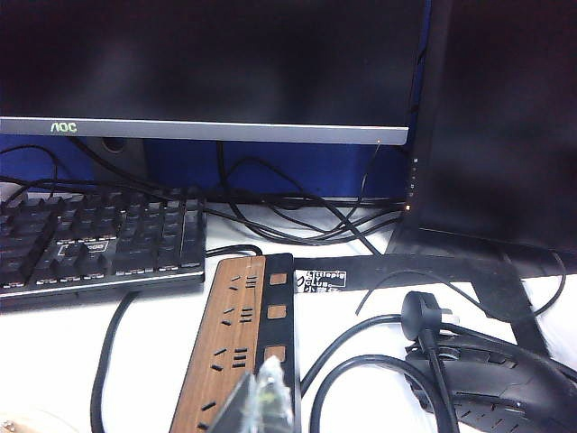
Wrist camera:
Operator: Is the black mouse located at 495,383 offset to the right relative to the end effector?
1. No
2. Yes
Robot: 2.
Operator: Which side of the gripper jaws is the wood-look power strip located at 238,344 on in the image, right or left?
1. right
2. left
Robot: 2.
Operator: Does 6 cm of forward motion overshoot the black mouse located at 495,383, in terms of where the gripper's fingertips end up?
1. No
2. Yes
Robot: 1.
